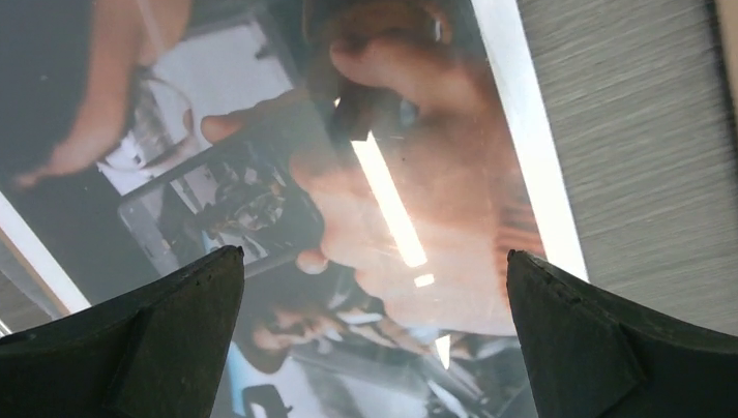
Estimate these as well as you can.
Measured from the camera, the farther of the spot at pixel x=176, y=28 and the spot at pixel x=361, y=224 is the spot at pixel x=361, y=224.
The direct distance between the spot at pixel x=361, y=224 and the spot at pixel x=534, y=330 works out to 5 in.
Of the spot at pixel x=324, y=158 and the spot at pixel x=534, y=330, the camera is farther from the spot at pixel x=324, y=158.
